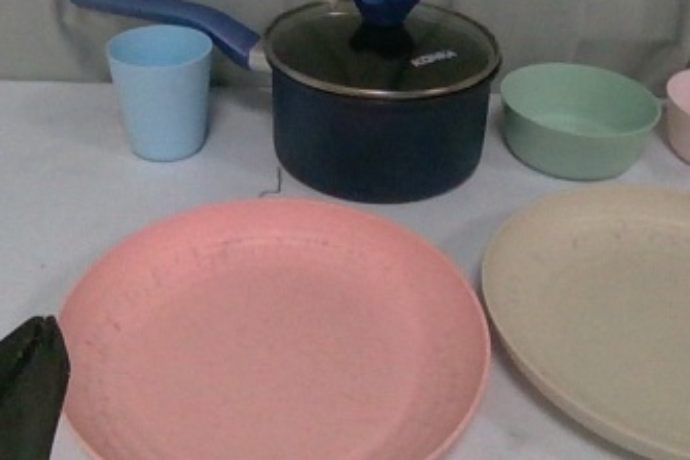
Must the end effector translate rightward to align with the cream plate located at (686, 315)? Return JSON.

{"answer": true}

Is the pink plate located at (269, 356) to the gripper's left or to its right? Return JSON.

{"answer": "left"}

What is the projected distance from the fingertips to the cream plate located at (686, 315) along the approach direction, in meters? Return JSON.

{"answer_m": 0.288}

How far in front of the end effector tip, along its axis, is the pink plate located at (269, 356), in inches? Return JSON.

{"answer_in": 10.1}

